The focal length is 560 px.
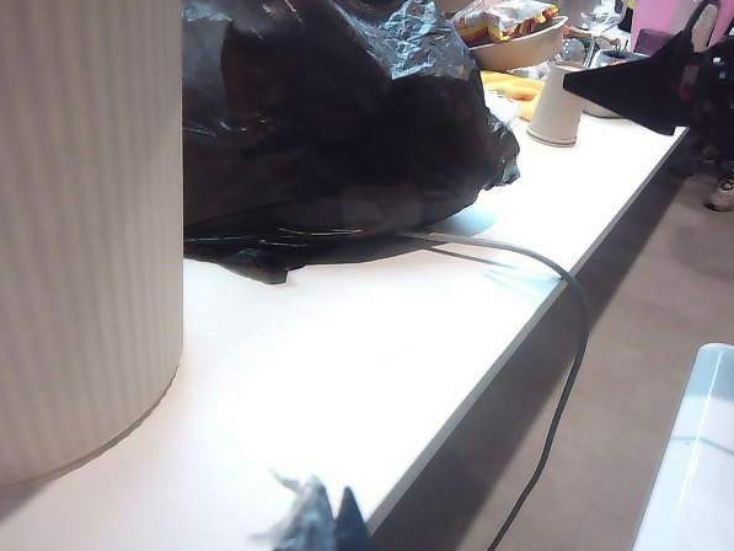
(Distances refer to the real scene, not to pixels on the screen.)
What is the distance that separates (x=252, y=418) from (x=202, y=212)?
193 mm

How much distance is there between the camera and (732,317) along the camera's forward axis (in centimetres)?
191.3

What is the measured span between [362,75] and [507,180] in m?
0.204

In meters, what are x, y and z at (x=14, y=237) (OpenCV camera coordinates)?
(-0.127, -0.013, 0.207)

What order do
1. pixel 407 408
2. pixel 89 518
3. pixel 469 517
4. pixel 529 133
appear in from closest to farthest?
pixel 89 518 → pixel 407 408 → pixel 529 133 → pixel 469 517

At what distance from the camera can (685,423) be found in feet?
1.226

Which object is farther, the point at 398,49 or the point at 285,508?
the point at 398,49

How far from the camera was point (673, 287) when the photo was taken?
2.050 metres

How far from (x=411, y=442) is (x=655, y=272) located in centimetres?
210.3

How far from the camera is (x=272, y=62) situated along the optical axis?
16.31 inches

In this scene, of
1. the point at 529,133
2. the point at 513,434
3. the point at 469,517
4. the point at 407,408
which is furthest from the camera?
the point at 513,434

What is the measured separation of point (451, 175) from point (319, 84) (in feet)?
0.446

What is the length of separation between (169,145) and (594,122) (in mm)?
817

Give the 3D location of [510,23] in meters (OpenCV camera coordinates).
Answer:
(0.235, -0.410, 0.915)

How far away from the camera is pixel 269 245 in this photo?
454 millimetres

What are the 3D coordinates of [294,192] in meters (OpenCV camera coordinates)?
(-0.057, -0.065, 0.443)

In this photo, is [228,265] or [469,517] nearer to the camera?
[228,265]

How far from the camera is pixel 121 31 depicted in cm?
20.1

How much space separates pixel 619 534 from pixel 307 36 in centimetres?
121.1

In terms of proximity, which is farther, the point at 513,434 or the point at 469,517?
the point at 513,434

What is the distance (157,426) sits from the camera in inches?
12.57

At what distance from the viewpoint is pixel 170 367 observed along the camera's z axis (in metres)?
0.336

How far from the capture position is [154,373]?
31.4 cm
